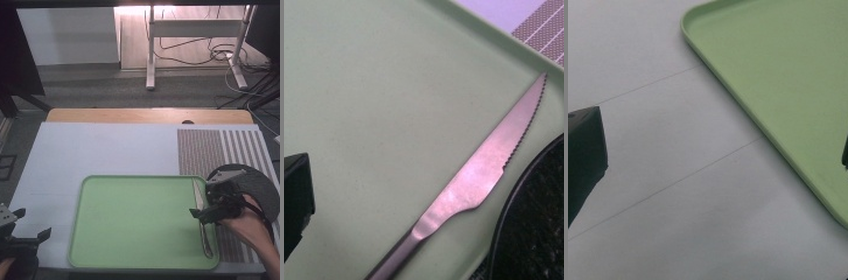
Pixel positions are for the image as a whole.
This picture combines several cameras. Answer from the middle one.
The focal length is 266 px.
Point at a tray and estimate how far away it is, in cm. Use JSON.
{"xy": [313, 79], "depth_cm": 18.5}
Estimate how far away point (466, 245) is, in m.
0.141
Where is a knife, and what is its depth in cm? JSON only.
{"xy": [478, 176], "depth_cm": 15.1}
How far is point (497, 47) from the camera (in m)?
0.180
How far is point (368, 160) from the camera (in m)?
0.162
